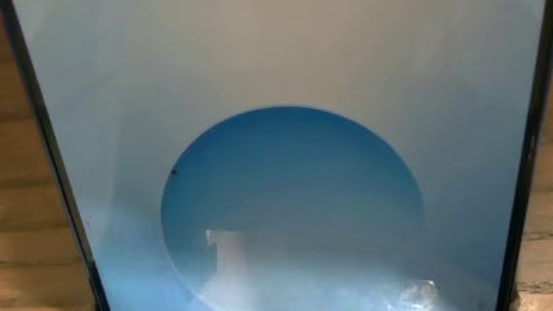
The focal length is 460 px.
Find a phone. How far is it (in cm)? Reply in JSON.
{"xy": [286, 70], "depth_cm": 6.6}
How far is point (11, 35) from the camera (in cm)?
6.8
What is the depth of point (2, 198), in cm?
8.2
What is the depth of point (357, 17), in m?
0.062
